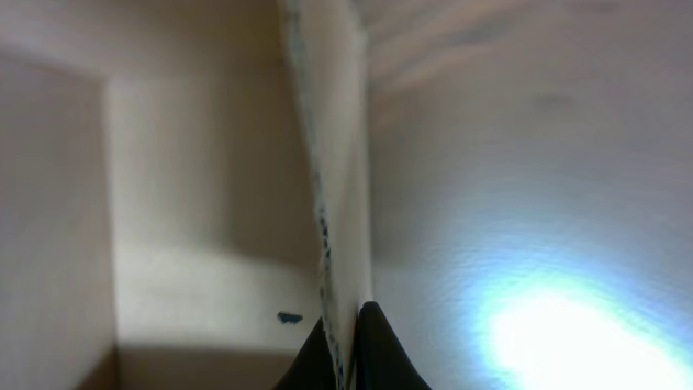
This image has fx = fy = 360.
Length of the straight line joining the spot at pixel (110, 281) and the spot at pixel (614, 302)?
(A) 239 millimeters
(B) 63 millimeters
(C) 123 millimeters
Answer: (A) 239 millimeters
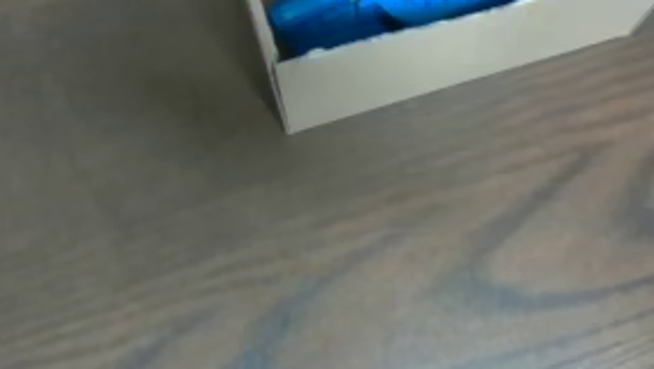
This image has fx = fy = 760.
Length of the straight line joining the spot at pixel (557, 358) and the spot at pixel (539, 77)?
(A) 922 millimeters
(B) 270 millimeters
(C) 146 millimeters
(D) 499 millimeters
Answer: (C) 146 millimeters
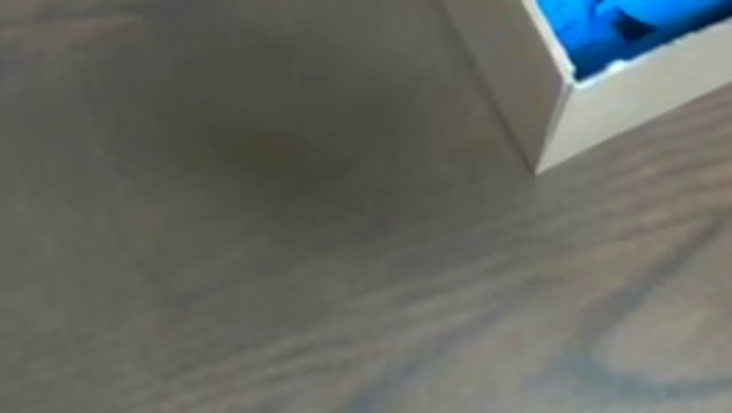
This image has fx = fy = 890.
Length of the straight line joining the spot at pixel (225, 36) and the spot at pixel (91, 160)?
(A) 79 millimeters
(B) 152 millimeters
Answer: (A) 79 millimeters
